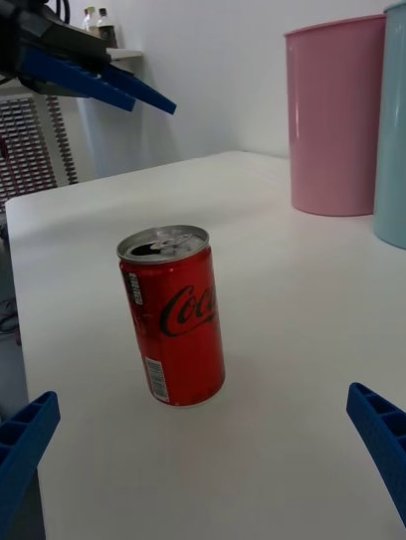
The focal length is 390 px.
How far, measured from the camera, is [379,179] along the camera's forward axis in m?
0.424

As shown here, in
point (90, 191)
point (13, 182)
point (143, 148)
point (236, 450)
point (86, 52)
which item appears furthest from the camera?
point (13, 182)

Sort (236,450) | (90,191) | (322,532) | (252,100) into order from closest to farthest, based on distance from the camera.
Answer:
1. (322,532)
2. (236,450)
3. (90,191)
4. (252,100)

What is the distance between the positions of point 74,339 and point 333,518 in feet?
0.759

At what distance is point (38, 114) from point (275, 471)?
277.6 centimetres

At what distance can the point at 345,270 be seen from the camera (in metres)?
0.380

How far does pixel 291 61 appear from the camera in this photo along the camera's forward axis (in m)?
0.489

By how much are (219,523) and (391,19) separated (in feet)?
1.367

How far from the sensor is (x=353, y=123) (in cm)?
46.4

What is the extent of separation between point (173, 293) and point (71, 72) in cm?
24.9

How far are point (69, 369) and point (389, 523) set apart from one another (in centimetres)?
22.0

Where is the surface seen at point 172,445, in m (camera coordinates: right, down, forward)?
(-0.017, 0.097, 0.212)

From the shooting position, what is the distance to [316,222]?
0.507 meters

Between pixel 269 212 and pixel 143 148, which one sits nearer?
pixel 269 212

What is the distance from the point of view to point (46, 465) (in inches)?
8.19

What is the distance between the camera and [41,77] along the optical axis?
1.130ft

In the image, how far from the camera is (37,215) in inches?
27.65

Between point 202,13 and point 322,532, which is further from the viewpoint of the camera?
point 202,13

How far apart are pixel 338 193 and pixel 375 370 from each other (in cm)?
31.0

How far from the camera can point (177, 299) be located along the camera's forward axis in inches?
8.05

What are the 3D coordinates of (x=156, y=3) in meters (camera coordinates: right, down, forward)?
(-0.145, -0.836, 1.250)

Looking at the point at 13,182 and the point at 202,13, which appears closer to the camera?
the point at 202,13

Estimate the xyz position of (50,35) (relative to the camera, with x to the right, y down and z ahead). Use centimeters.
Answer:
(-14.1, -21.7, 36.7)
